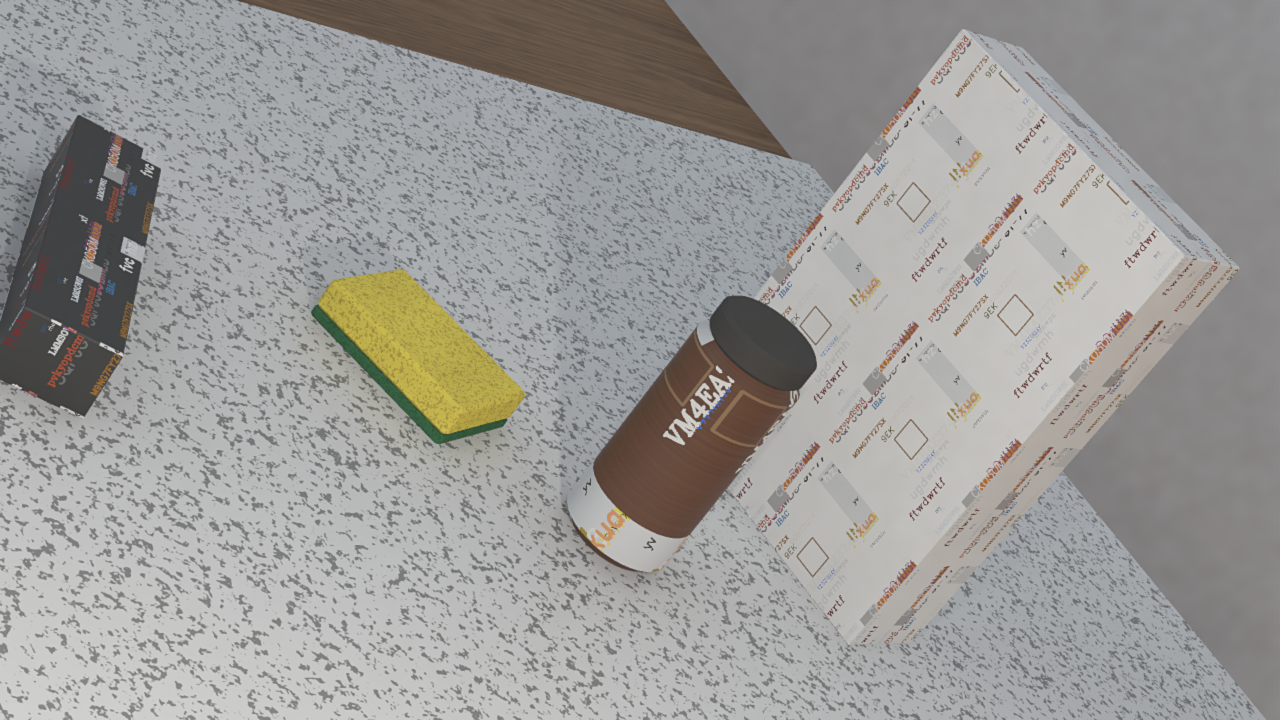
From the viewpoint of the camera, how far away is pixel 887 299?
1.29 meters

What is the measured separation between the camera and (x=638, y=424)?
1183 millimetres

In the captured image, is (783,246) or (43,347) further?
(783,246)

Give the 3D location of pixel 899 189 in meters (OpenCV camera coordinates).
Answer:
(0.139, -0.091, 1.286)

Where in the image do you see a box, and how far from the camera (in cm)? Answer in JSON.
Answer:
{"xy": [79, 268], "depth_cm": 105.2}

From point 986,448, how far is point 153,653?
0.48m

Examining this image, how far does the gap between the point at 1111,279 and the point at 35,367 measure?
52.5 cm

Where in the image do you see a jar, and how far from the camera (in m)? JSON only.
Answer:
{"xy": [691, 434], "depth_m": 1.165}

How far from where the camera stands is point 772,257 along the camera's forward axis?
1665 millimetres

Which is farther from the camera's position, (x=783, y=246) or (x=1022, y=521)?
(x=783, y=246)

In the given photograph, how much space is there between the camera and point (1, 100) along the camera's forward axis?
1.21m

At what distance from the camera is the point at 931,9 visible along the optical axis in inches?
165.12

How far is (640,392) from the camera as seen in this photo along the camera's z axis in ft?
4.52

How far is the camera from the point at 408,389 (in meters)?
1.20

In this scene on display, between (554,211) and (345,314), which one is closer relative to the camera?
(345,314)

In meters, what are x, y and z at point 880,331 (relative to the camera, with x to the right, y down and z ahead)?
(0.129, -0.015, 1.287)

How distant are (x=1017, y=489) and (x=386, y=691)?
40.1cm

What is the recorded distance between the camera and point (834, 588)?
4.249 ft

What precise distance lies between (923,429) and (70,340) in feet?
1.53
